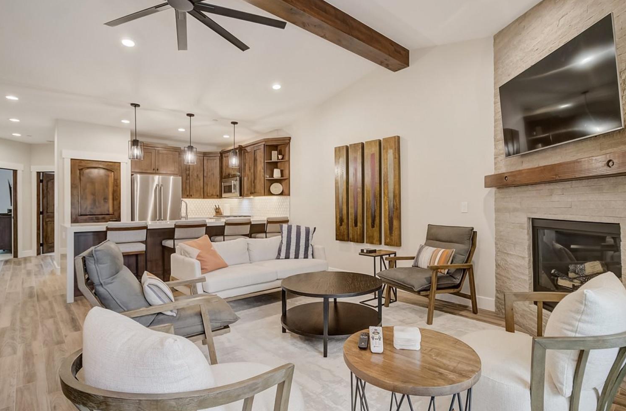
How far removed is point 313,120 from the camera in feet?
20.2

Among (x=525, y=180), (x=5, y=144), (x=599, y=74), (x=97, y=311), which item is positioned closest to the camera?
(x=97, y=311)

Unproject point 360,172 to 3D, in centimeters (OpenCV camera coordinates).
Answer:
(75, -51, 507)

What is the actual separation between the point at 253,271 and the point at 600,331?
3.08 metres

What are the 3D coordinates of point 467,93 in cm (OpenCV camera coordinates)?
(185, -134, 385)

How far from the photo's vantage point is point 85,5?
2.89m

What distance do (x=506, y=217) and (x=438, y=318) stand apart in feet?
4.24

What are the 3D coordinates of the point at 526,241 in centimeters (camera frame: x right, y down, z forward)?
(208, 35, 313)

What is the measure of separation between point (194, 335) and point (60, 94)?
4.77 m

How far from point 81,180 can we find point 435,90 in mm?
6355

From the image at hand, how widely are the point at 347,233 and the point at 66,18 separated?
4.25 meters

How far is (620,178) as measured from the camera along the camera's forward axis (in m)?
2.16

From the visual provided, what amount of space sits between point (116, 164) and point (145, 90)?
2.50 m

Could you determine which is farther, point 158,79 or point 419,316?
point 158,79

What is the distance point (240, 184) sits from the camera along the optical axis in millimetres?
7603

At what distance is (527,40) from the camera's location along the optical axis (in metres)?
3.09

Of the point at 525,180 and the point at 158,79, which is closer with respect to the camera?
the point at 525,180

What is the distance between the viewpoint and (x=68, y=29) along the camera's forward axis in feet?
10.6

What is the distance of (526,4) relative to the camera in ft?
9.96

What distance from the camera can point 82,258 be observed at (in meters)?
2.08

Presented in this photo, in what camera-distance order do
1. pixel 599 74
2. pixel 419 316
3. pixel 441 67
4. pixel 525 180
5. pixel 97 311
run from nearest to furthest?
1. pixel 97 311
2. pixel 599 74
3. pixel 525 180
4. pixel 419 316
5. pixel 441 67

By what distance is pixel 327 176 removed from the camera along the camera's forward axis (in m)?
5.77

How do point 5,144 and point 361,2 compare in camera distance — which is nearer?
point 361,2
